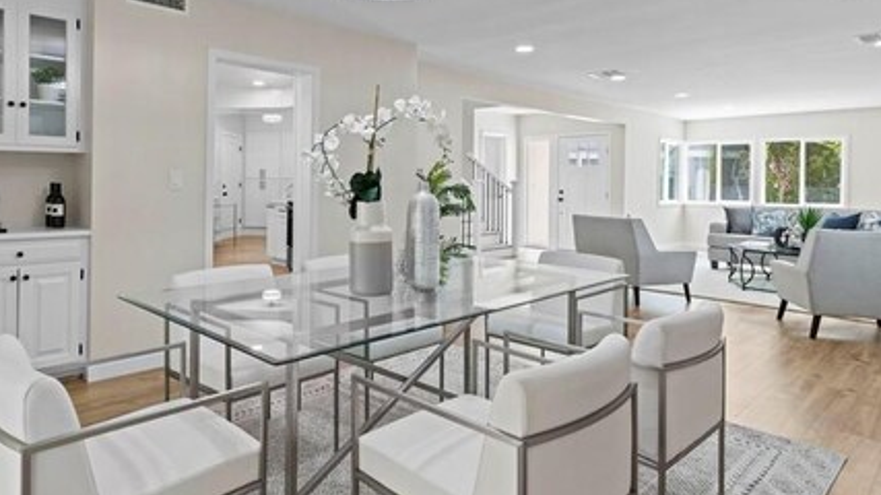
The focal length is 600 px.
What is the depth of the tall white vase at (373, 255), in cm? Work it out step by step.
Edges: (371, 201), (370, 297)
Actual size ≈ 37.8 cm
Size in the image = √((371 - 370)² + (297 - 201)²) = 96 px
Depth = focal length × actual size / size in the image = 600 × 37.8 / 96 = 236.2 cm
